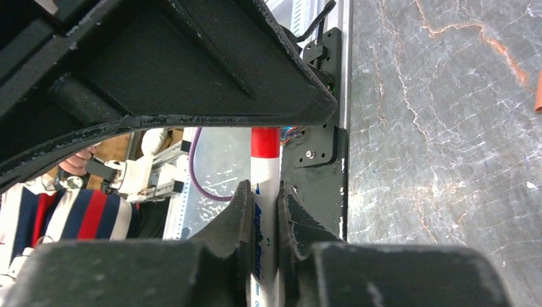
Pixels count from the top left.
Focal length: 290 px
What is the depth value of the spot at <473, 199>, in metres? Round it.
0.23 m
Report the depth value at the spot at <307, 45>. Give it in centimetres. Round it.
45 cm
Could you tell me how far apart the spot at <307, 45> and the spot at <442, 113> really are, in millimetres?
248 mm
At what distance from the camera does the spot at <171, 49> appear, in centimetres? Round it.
9 cm
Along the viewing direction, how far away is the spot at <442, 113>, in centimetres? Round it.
27 cm
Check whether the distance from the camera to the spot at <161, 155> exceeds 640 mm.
Yes
